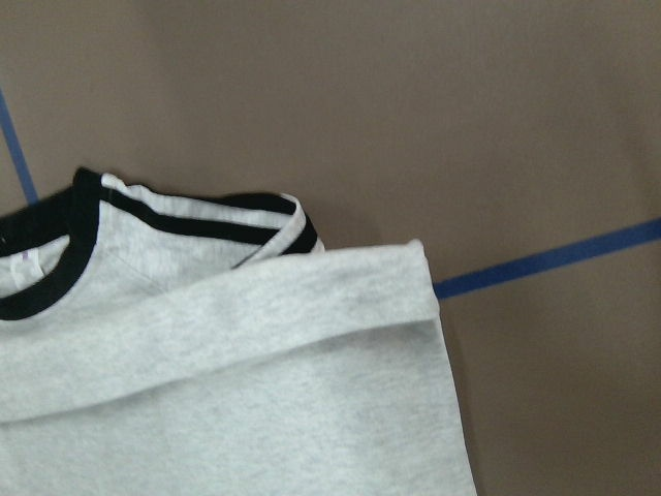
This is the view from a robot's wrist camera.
Let me know whether the point at (350, 161) is farther from the camera than 10 cm.
[1] No
[2] Yes

2

Which is further off, the point at (266, 220) or the point at (40, 407)?
[1] the point at (40, 407)
[2] the point at (266, 220)

1

Guess how far the point at (197, 87) is from the lens.
[1] 150.2 cm
[2] 48.2 cm
[3] 27.3 cm
[4] 85.1 cm

3

The point at (135, 444) and the point at (355, 225): which one is nearer to the camera?
[1] the point at (355, 225)
[2] the point at (135, 444)

1

Along the viewing direction, how far away is the point at (435, 407)?
[1] 8.4 cm
[2] 17.6 cm
[3] 25.4 cm
[4] 12.2 cm

3

